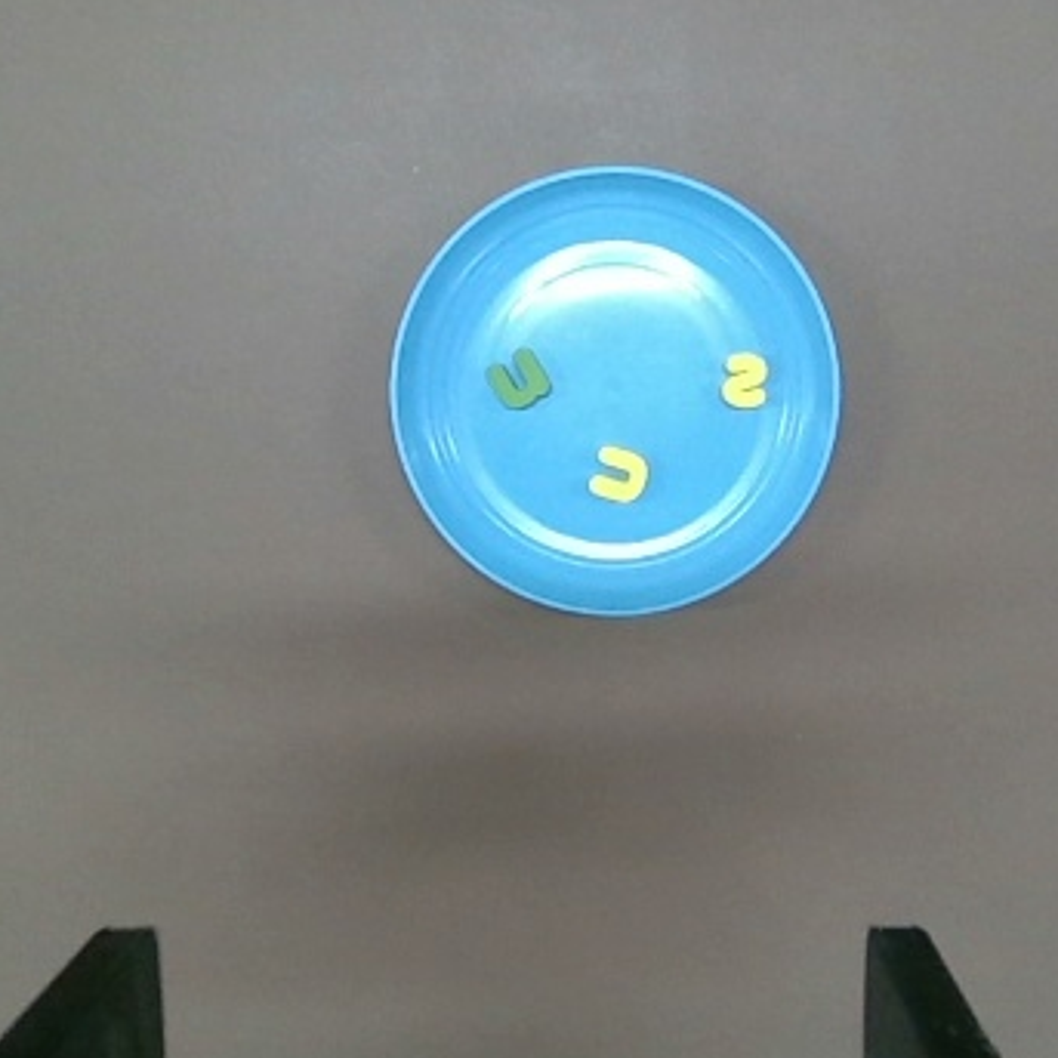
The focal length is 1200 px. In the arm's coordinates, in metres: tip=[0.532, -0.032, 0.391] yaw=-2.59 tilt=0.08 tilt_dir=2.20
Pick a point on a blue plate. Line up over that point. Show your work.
Blue plate: pixel (615, 362)
Going straight down, the gripper lands at: (564, 494)
Offset right in the image: about 0.025 m
Offset up in the image: about 0.060 m
Image right, in the arm's axes = (cos(yaw), sin(yaw)) = (cos(-2.59), sin(-2.59)) = (-0.852, -0.524)
Image up, in the arm's axes = (-sin(yaw), cos(yaw)) = (0.524, -0.852)
Move = offset right * image right + offset up * image up = 0.025 * (-0.852, -0.524) + 0.060 * (0.524, -0.852) = (0.010, -0.064) m
Target = tip + move = (0.532, -0.032) + (0.010, -0.064) = (0.542, -0.096) m
Distance to move = sqrt(0.010^2 + (-0.064)^2) = 0.065 m
Already lined up (within 0.02 m)? 0.065 >= 0.02, so no
